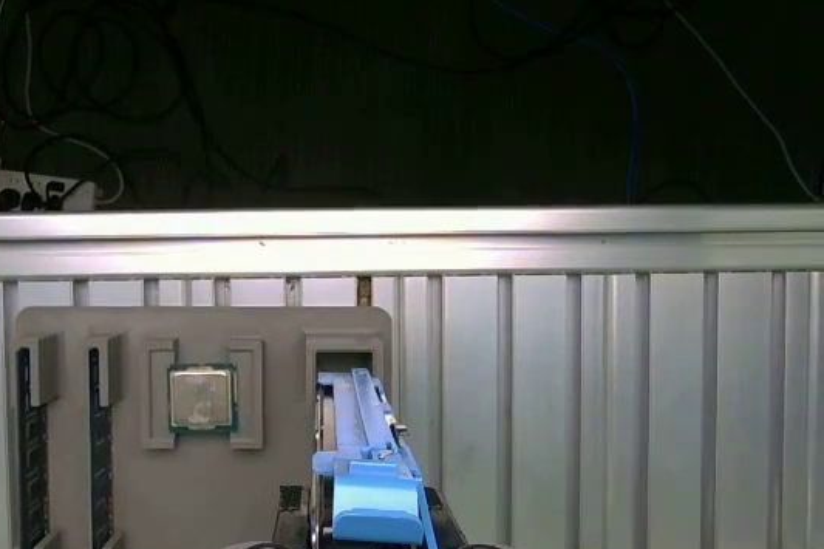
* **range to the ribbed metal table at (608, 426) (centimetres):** 35.1
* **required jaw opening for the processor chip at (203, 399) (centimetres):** 3.5
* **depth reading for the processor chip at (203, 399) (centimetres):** 32.5
